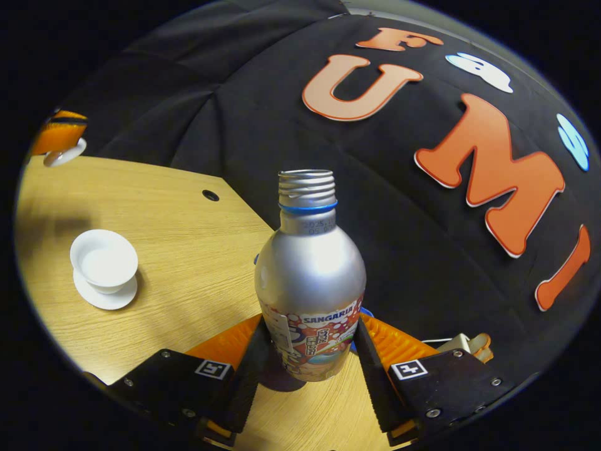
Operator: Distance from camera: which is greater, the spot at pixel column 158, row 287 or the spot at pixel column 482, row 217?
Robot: spot at pixel column 482, row 217
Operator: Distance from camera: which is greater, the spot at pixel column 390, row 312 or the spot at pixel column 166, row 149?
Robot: spot at pixel column 166, row 149
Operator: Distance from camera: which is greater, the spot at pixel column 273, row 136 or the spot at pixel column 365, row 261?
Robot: spot at pixel column 273, row 136
